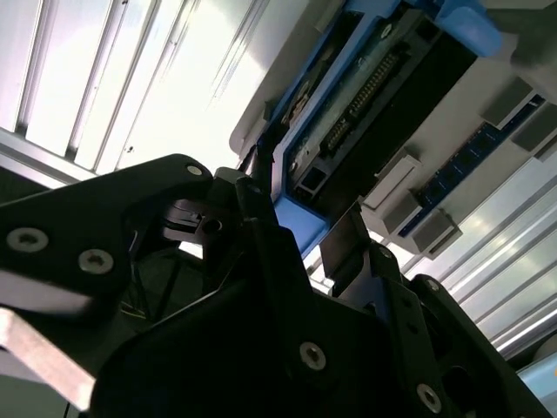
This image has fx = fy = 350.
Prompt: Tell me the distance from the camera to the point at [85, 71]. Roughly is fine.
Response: The point at [85, 71] has a depth from the camera of 25 cm.

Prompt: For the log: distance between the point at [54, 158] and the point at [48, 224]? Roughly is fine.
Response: distance from the point at [54, 158] to the point at [48, 224] is roughly 26 cm

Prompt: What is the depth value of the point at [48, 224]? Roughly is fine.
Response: The distance between the lens and the point at [48, 224] is 7 cm.

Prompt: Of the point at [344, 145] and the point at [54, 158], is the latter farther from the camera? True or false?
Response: true

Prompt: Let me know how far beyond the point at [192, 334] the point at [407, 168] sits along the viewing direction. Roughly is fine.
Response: Relative to the point at [192, 334], the point at [407, 168] is further back by 20 cm.

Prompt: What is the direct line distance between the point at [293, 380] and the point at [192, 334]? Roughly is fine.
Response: A string stretched from the point at [293, 380] to the point at [192, 334] would measure 2 cm.

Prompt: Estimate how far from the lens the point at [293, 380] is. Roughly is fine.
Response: From where the picture was taken, the point at [293, 380] is about 6 cm away.

